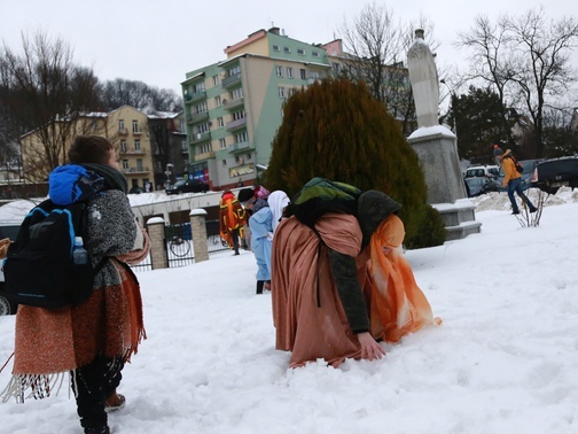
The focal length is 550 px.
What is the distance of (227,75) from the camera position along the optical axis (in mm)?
62981

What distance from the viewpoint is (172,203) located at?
4183 centimetres

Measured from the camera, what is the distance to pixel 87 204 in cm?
318

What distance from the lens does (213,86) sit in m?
66.0

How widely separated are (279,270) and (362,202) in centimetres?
85

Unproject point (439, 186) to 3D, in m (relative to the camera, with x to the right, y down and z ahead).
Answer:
(3.00, -0.60, 10.88)

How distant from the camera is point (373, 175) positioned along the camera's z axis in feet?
21.8

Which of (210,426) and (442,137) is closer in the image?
(210,426)

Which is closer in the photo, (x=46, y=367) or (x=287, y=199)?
(x=46, y=367)

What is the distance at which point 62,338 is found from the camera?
305 cm

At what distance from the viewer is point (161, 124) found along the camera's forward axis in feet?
262

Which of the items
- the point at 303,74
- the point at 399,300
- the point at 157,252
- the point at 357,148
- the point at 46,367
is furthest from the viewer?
the point at 303,74

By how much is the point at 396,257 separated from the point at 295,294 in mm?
832

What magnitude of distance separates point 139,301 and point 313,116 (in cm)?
380

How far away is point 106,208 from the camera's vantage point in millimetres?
3187

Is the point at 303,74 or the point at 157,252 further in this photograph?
the point at 303,74

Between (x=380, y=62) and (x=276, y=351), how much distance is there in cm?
2775

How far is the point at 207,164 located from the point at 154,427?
65841 millimetres

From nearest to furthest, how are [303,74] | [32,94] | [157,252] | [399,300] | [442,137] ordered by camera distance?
[399,300] < [442,137] < [157,252] < [32,94] < [303,74]

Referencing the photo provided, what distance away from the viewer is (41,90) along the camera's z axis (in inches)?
1147

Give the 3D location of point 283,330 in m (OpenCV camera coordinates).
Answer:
(-0.04, 0.86, 4.21)

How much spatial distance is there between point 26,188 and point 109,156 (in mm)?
44688

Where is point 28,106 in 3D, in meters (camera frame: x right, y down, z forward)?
(-13.49, -5.72, 29.02)
